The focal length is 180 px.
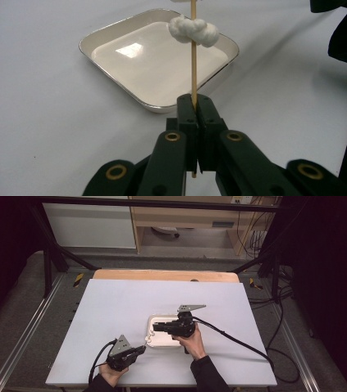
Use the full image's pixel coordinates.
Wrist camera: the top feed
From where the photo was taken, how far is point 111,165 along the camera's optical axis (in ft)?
0.197

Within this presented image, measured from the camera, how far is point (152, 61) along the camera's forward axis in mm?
215

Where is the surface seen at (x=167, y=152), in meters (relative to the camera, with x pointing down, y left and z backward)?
(0.019, 0.002, -0.061)

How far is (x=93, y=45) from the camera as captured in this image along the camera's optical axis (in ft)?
0.715

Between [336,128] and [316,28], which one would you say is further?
[316,28]

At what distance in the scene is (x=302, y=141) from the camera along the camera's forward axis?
161mm

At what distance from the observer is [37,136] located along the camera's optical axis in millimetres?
147

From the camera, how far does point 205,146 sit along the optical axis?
0.247ft

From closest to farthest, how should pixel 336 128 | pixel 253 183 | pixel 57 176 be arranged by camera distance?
pixel 253 183
pixel 57 176
pixel 336 128

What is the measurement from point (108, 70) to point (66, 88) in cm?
4.6

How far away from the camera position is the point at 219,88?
199mm

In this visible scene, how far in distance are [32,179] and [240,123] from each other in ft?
0.569

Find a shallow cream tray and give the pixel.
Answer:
[124, 86]

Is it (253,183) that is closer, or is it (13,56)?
(253,183)

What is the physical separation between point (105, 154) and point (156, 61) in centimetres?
12.2

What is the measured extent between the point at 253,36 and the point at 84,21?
0.260 metres

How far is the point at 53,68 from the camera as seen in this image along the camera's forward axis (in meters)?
0.200

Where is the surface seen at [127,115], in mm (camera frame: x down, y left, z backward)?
(16, 43, -166)

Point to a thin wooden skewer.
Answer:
[194,61]
